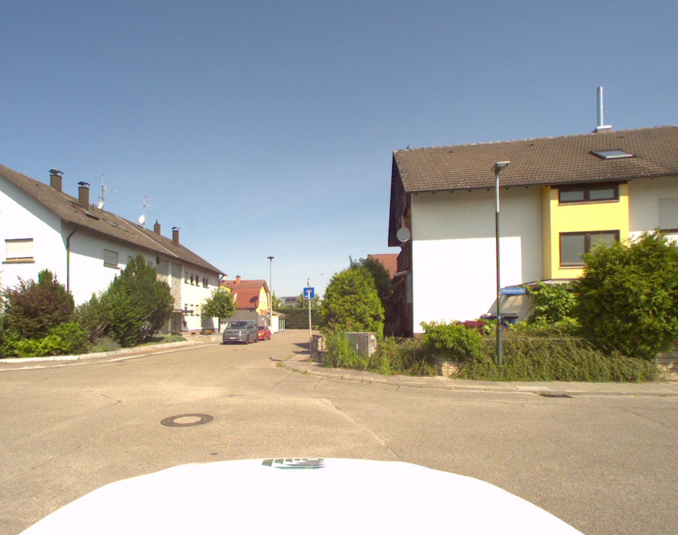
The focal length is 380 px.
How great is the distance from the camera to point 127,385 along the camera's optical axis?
835 cm

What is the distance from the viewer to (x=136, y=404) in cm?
642

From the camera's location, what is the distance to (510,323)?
14.1 meters

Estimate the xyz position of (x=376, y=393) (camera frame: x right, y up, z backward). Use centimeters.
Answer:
(74, -260, -789)

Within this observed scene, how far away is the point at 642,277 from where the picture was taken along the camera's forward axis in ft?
31.9

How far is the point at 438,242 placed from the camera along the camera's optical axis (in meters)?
17.6

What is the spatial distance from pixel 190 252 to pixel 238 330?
17.0 metres

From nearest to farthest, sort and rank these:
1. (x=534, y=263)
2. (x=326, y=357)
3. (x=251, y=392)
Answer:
(x=251, y=392)
(x=326, y=357)
(x=534, y=263)

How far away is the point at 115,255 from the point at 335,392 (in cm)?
2015

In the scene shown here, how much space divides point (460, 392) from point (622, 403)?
263 cm

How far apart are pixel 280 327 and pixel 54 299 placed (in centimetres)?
4849

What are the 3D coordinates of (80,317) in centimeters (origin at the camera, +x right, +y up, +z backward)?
(-1159, -217, -1554)

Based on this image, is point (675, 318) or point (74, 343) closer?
point (675, 318)

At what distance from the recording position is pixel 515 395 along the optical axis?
25.9ft

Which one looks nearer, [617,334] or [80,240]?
[617,334]

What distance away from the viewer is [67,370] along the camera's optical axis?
37.0 feet

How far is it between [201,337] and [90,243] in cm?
1332

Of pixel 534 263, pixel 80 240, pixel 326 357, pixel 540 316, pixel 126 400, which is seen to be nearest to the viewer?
pixel 126 400

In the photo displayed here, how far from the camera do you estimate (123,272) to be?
20.4 meters

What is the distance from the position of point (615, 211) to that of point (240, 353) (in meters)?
17.0

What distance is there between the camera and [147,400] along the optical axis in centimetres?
682

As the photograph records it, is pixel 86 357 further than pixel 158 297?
No

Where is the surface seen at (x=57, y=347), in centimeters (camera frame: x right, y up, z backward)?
(-1185, -327, -1433)
